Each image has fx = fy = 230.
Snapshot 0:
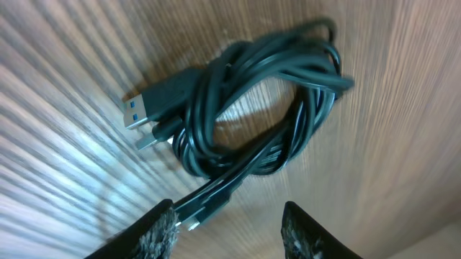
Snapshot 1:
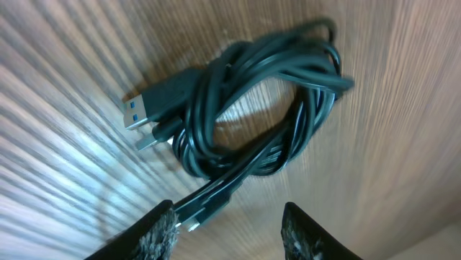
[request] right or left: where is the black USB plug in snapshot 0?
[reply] left
